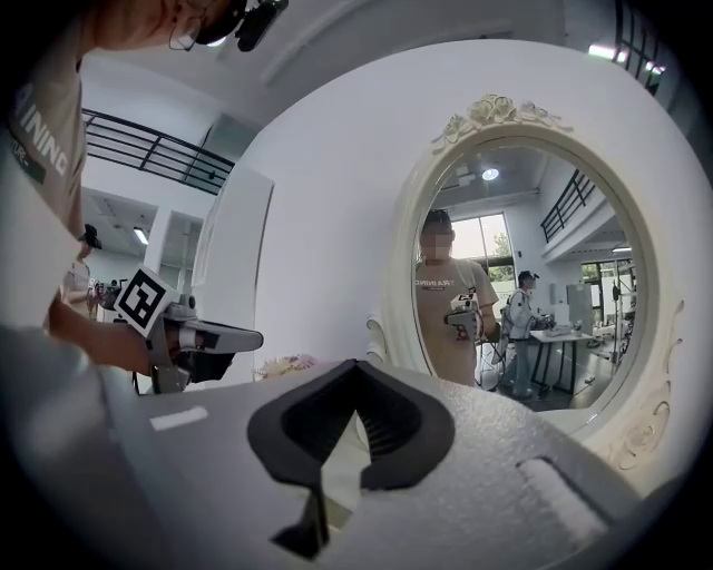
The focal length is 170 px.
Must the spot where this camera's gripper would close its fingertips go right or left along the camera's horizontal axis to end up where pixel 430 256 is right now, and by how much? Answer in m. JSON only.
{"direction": "right", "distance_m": 0.140}

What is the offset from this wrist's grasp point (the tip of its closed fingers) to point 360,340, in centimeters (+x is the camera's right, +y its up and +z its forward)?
(1.4, -8.1, 26.4)

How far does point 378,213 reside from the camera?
38.9cm

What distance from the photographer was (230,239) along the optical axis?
653mm

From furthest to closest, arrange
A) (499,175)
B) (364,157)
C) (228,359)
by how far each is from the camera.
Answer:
(364,157), (499,175), (228,359)

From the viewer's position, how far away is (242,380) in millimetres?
646

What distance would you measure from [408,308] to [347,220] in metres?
0.293

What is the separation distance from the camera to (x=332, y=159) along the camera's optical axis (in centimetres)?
53.5

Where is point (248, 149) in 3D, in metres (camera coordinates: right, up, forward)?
(-1.653, 2.016, 1.917)

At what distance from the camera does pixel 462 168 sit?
0.274 m

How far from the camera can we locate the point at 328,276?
457mm

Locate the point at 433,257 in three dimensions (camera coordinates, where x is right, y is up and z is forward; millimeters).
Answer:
(138, 43, 287)

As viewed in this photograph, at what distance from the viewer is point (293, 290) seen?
0.549m

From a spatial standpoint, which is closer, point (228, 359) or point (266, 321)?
point (228, 359)

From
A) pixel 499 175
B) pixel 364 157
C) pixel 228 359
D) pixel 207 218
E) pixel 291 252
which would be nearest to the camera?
pixel 228 359

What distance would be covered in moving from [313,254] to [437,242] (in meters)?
0.358

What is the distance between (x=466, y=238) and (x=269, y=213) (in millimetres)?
895

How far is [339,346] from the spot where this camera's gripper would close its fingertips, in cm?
31.6

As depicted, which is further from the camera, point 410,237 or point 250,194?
point 250,194

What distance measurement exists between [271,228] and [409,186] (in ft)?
2.247

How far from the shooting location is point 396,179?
0.370m

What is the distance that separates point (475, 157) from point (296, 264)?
1.890 feet

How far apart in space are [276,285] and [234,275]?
252mm

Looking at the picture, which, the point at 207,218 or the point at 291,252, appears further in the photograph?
the point at 207,218

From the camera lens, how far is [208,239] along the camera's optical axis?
28.16 inches

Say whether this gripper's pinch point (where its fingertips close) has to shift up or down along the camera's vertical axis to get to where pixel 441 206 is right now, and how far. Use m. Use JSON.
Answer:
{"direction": "up", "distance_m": 0.198}

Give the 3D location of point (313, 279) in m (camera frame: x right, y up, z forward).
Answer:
(-0.130, 0.004, 0.492)
